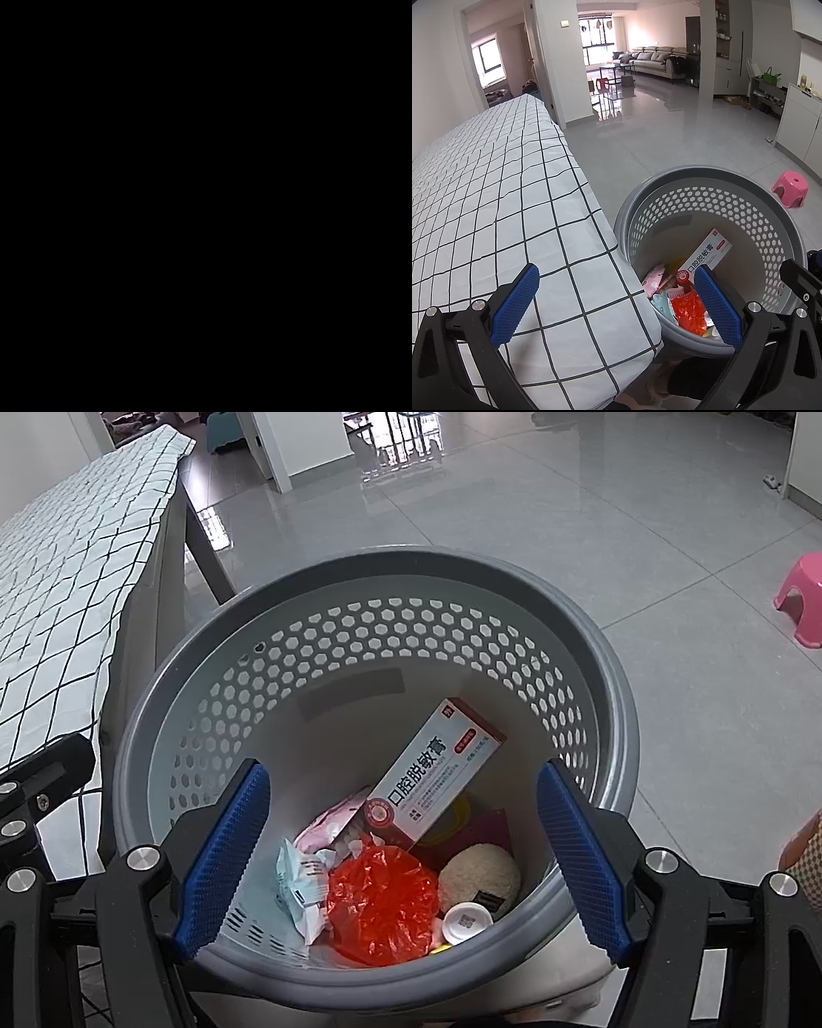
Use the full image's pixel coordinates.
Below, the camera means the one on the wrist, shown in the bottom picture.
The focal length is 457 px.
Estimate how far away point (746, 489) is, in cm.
153.8
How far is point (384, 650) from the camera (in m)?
0.338
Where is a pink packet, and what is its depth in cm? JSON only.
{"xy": [330, 823], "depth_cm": 37.6}
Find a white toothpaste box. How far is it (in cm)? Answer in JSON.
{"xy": [438, 766], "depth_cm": 32.0}
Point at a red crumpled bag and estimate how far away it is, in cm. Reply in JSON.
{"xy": [382, 901], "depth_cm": 27.3}
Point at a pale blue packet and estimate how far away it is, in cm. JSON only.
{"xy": [296, 884], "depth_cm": 27.3}
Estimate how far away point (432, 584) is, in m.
0.290
